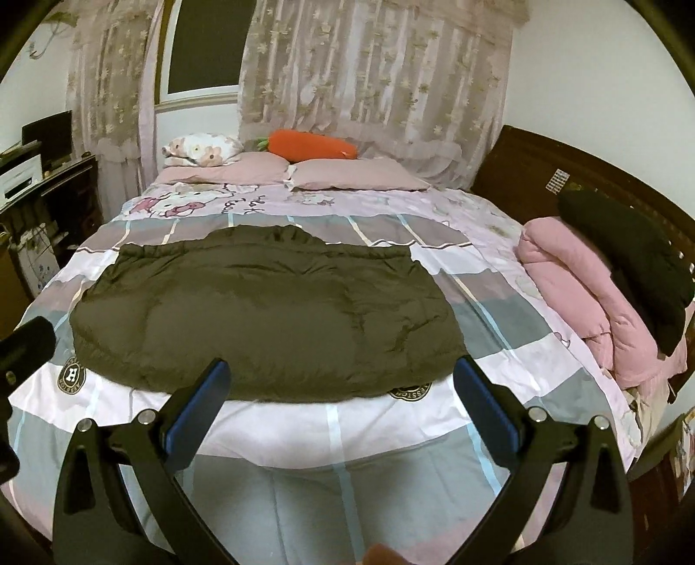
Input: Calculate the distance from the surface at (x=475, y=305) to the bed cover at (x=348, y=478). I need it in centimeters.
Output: Best guess: 47.5 cm.
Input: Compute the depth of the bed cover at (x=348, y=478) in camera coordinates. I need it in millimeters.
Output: Looks like 269 mm.
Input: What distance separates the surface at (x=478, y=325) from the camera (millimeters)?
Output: About 524 mm from the camera.
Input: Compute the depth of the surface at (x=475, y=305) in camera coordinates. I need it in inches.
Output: 22.7 in from the camera.
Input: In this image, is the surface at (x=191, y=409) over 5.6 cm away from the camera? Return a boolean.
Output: true
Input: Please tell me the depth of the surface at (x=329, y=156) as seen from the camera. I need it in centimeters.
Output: I'd say 128.2 cm.
